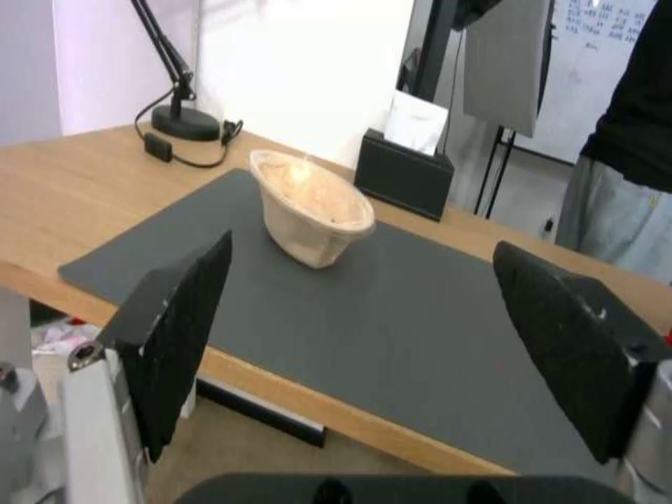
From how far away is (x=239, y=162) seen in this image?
69.2 cm

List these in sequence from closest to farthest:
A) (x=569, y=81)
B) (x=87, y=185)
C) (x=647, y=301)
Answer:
(x=87, y=185) → (x=647, y=301) → (x=569, y=81)

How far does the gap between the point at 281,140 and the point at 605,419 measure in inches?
35.02

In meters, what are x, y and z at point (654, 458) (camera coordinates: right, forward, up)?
(0.065, 0.069, -0.031)

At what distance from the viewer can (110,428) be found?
0.203 feet

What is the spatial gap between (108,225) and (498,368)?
462mm

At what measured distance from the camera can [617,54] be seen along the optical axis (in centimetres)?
229.3

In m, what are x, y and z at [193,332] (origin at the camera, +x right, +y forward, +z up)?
(-0.041, 0.100, -0.017)

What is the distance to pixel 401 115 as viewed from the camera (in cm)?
75.3

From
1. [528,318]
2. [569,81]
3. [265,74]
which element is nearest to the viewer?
[528,318]

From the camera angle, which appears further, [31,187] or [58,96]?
[58,96]

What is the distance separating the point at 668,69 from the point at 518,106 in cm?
72.8

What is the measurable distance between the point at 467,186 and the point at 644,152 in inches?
76.22

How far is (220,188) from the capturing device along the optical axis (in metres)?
0.550

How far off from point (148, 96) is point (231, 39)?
26.8cm

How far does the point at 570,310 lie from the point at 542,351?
0.60 inches

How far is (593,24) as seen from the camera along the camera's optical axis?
2285 millimetres

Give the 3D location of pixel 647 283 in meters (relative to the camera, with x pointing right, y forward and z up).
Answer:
(0.728, 0.781, -0.049)

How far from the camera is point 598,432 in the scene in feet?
0.265

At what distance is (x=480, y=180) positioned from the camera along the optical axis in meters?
2.948

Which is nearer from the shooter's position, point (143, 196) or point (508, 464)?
point (508, 464)

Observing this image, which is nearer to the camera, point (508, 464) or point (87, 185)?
point (508, 464)

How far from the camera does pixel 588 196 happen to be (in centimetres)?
123.8
